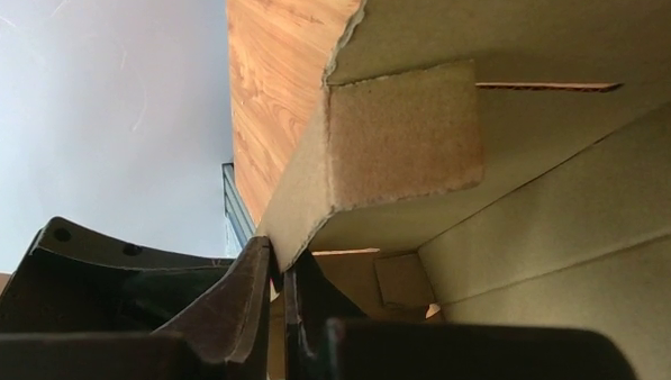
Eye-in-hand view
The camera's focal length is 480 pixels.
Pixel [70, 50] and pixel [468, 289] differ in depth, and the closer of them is pixel [468, 289].
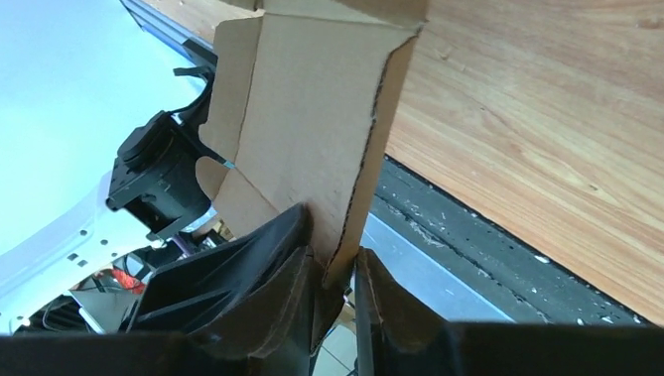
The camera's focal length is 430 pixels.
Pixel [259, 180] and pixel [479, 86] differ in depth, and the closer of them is pixel [479, 86].
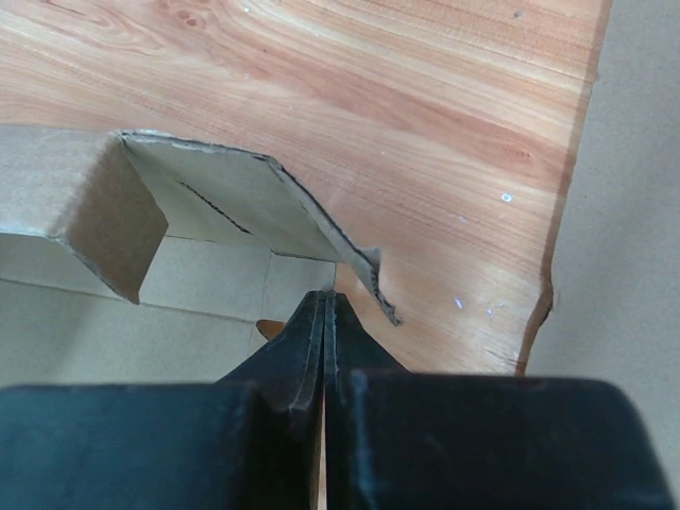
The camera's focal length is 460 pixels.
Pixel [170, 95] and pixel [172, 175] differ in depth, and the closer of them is pixel [172, 175].
